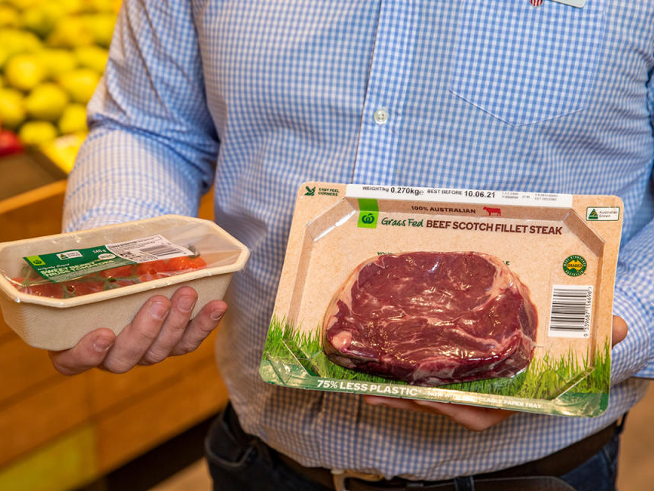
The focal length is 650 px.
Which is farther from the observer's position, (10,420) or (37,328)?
(10,420)

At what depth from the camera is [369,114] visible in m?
1.08

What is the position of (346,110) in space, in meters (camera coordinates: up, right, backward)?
(0.23, 0.03, -1.10)

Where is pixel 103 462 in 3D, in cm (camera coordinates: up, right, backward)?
(-82, -84, -244)

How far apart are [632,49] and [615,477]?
86cm

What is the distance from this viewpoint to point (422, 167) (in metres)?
1.08

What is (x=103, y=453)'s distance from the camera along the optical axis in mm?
2427

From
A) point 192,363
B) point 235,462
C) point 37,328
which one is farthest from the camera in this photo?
point 192,363

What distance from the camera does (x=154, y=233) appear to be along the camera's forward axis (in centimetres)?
106

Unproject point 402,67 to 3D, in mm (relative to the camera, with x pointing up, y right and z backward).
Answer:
(287, 122, -1055)

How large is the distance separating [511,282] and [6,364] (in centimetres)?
171

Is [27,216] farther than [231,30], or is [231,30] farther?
[27,216]

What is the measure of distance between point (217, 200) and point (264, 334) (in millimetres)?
284

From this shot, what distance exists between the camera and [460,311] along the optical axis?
3.18ft

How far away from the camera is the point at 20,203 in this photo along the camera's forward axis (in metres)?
1.92

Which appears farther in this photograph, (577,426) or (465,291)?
(577,426)

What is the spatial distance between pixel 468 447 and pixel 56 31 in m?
2.17

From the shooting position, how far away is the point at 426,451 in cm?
114

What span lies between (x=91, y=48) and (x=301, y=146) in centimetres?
168

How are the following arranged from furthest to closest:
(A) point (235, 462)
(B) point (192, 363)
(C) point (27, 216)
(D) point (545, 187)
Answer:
(B) point (192, 363) → (C) point (27, 216) → (A) point (235, 462) → (D) point (545, 187)

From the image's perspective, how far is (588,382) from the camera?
852 mm

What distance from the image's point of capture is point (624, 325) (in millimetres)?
906

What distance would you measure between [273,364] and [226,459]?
0.61 meters
